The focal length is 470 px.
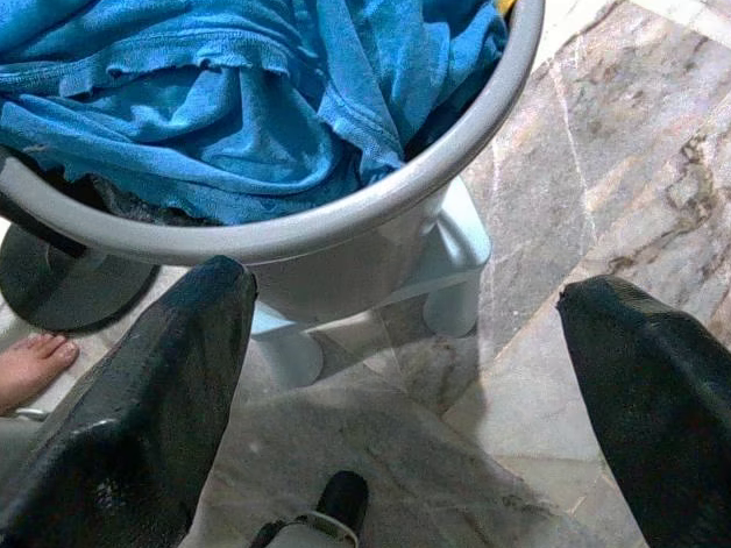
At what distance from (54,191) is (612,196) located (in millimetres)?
866

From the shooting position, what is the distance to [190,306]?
0.243ft

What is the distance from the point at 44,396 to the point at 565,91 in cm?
110.3

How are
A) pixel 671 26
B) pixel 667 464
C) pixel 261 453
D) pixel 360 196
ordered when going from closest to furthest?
pixel 667 464 → pixel 360 196 → pixel 261 453 → pixel 671 26

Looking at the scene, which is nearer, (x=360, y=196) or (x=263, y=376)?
(x=360, y=196)

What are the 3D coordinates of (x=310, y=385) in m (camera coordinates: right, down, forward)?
(-0.090, 0.183, 0.766)

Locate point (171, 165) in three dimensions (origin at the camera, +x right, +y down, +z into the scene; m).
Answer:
(-0.087, -0.049, 0.210)

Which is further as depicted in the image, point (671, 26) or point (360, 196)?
point (671, 26)

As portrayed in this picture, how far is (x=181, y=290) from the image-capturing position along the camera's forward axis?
0.262 ft

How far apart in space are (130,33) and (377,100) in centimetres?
11.2

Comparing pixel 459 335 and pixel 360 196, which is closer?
pixel 360 196

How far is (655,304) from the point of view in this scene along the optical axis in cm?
7.9

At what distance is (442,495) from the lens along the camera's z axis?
71.3cm

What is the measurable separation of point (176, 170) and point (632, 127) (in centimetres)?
92.7

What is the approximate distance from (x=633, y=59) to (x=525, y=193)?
0.386 meters

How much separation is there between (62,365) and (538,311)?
81.2cm

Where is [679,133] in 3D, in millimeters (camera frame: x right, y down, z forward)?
(591, -265, 877)

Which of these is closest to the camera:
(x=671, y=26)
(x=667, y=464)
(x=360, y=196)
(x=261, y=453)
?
(x=667, y=464)

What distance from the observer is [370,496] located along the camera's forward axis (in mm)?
716

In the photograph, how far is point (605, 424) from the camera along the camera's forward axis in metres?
0.086

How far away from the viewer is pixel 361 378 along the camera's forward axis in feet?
2.512

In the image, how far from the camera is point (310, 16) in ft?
0.674

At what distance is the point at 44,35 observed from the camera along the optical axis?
0.206 metres
